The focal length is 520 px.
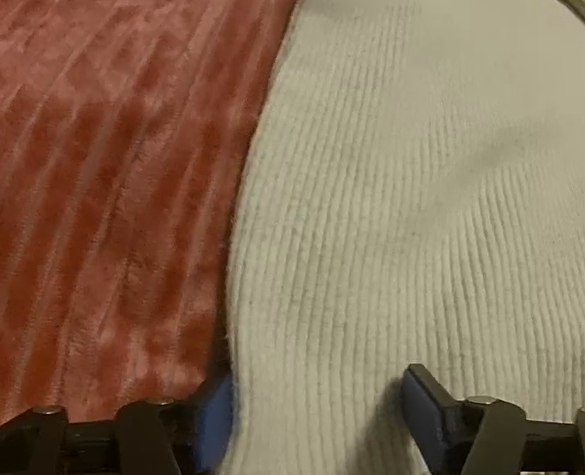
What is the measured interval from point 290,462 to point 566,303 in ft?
0.396

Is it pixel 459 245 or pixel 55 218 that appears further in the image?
pixel 459 245

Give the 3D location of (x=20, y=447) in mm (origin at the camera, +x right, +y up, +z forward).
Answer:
(-52, -39, 83)

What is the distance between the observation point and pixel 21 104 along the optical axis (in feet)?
0.511

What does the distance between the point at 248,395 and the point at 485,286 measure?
9.5 cm

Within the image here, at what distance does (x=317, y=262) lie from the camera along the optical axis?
0.555 ft

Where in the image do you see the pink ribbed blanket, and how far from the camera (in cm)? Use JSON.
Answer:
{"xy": [5, 106], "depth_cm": 15.3}

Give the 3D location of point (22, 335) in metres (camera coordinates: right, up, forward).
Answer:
(-0.082, -0.029, 0.141)

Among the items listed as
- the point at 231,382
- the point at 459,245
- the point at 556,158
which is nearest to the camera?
the point at 231,382

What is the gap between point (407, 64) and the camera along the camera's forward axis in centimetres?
22.0

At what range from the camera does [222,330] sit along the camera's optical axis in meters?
0.160

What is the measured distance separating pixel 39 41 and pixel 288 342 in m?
0.143

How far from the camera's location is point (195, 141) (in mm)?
177

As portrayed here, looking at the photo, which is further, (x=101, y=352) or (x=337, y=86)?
(x=337, y=86)

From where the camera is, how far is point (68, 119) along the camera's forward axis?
0.528ft

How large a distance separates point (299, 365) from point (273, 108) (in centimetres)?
9.4

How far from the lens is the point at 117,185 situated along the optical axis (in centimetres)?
16.3

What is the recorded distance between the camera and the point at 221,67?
0.626ft
